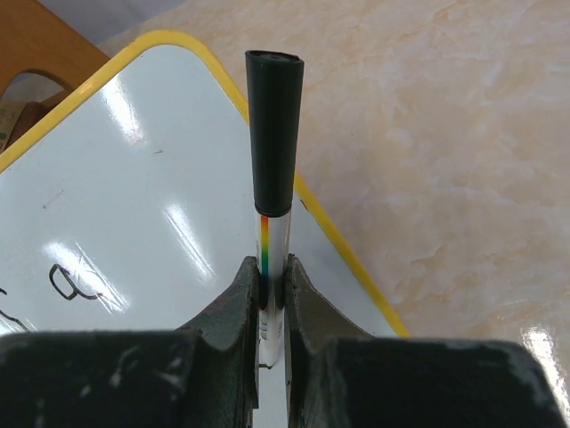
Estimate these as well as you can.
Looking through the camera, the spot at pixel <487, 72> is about 29 centimeters away.
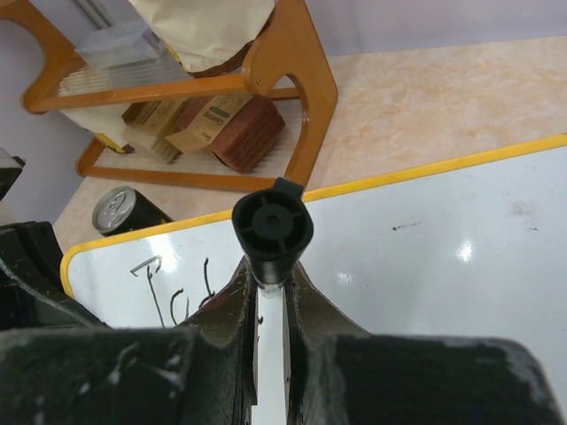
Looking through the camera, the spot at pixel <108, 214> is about 35 centimeters away.
